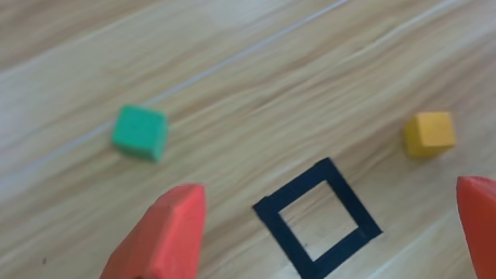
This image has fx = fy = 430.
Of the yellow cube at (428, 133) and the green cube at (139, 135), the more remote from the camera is the yellow cube.
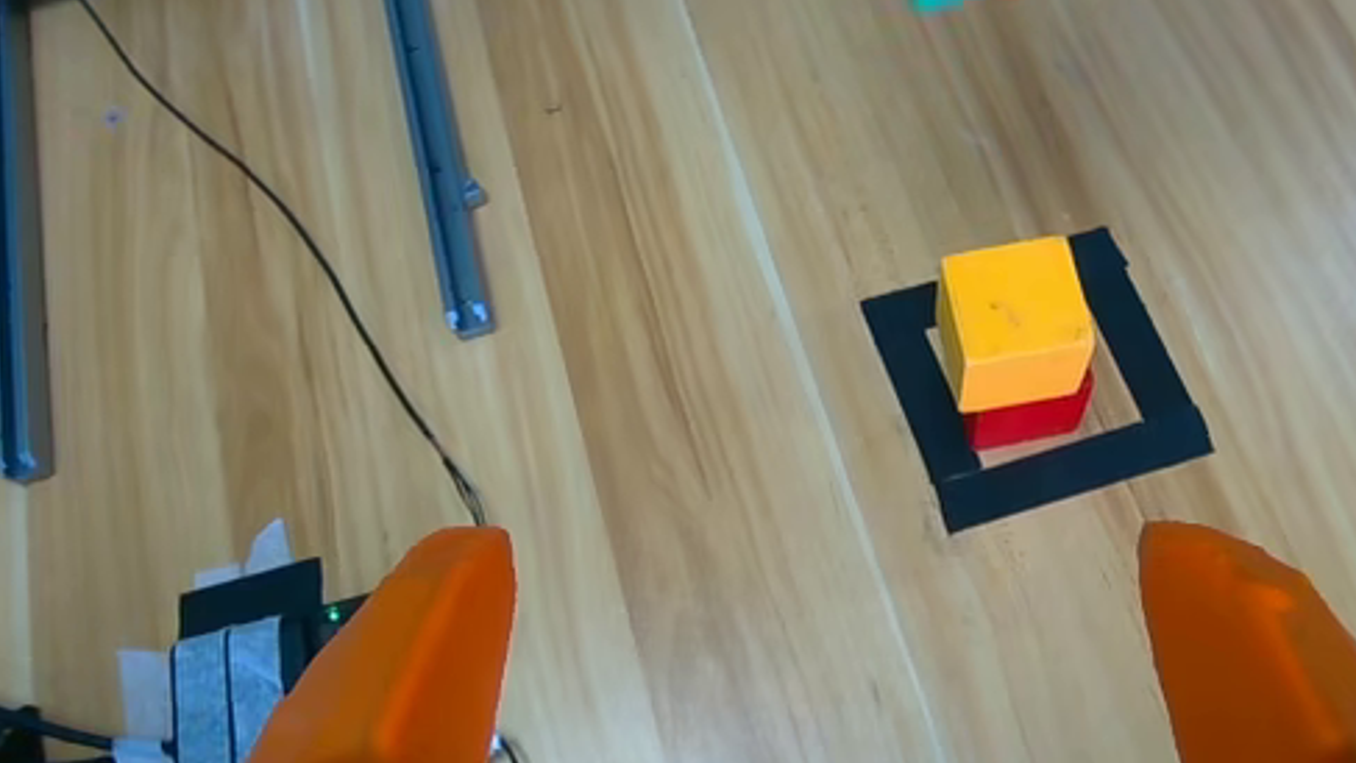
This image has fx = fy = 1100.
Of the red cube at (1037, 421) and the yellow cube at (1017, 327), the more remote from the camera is the red cube.
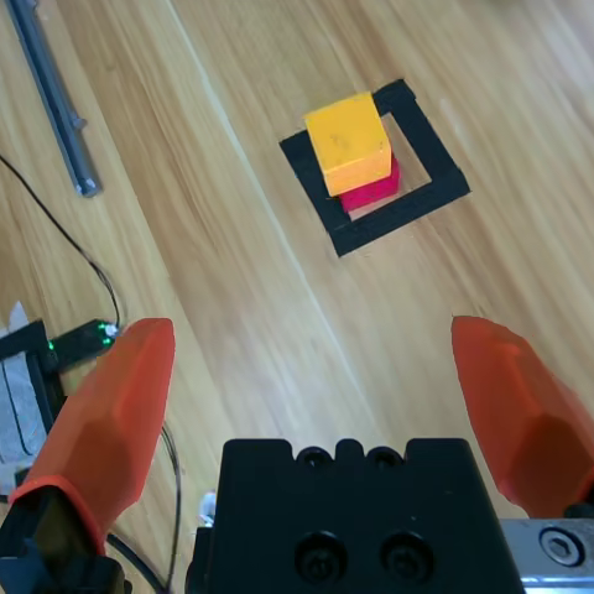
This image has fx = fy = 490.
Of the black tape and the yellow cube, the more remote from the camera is the black tape.
